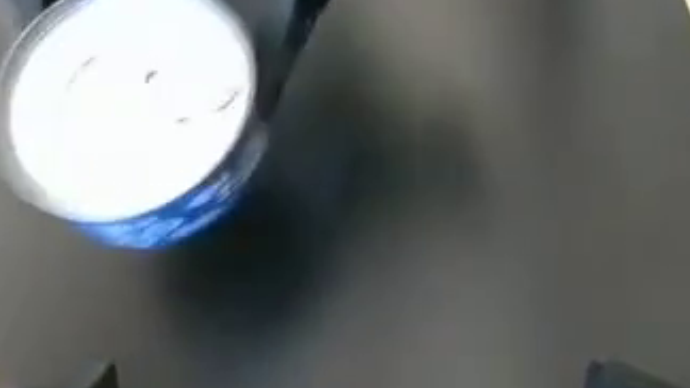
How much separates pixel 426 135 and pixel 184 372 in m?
0.13

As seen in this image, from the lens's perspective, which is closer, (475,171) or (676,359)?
(676,359)

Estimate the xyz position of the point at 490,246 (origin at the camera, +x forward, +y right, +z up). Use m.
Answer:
(0.243, 0.050, -0.019)

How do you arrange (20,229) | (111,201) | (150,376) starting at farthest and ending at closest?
1. (20,229)
2. (150,376)
3. (111,201)

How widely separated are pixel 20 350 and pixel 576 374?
0.662ft

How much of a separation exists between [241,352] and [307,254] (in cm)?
4.4

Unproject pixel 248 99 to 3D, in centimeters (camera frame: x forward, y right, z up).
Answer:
(20.4, -2.9, 2.7)

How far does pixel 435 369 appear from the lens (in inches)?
8.70

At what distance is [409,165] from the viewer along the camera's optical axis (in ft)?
0.88

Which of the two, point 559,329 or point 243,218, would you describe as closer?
point 559,329

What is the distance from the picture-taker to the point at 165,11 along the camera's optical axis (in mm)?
217

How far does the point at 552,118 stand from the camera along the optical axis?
0.27 metres

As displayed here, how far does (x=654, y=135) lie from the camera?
0.26 metres

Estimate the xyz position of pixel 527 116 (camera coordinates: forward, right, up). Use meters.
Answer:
(0.270, 0.068, 0.029)

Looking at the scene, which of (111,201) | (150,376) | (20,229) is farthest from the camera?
(20,229)

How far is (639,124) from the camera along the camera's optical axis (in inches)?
10.18

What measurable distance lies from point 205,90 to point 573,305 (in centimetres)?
13.4

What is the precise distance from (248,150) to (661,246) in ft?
0.45

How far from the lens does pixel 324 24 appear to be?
1.049 ft

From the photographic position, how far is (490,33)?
29.7 centimetres

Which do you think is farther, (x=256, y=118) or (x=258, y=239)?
(x=258, y=239)

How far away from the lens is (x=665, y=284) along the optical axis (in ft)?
0.73

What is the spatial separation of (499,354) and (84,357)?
0.15 m
